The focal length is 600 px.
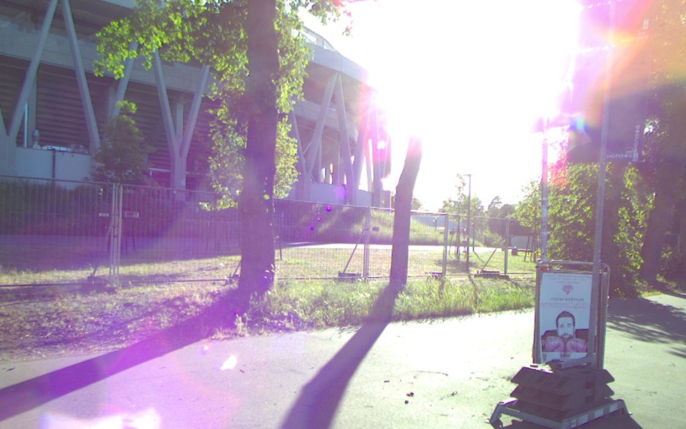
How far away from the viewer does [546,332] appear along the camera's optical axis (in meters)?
5.85

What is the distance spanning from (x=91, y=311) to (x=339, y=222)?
5442 cm

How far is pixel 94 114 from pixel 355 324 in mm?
63225

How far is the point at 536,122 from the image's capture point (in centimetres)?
631

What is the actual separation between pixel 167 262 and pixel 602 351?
14.4 metres

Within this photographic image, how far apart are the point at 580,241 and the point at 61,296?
13.6 m

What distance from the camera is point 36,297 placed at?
9.14 m

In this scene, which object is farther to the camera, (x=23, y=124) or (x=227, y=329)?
(x=23, y=124)

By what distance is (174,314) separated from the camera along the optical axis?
27.3 ft

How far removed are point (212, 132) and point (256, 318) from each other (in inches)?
119

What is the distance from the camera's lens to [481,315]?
35.4ft

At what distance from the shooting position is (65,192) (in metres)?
46.3

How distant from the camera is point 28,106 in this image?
5613 cm

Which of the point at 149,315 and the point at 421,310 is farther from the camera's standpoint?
the point at 421,310

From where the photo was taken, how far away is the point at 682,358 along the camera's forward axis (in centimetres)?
755

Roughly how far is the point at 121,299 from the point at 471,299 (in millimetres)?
6550

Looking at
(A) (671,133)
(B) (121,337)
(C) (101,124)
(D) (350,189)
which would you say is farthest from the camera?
(D) (350,189)

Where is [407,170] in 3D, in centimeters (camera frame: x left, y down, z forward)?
(-133, -88, 1305)

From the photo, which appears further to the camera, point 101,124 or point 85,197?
point 85,197

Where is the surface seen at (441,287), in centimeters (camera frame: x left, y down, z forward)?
(-208, 151, 1310)

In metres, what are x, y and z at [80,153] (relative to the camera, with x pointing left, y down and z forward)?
(23.81, -5.35, 52.90)

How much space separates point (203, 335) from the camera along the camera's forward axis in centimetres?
734

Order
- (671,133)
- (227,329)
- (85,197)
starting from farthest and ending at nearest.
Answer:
1. (85,197)
2. (671,133)
3. (227,329)
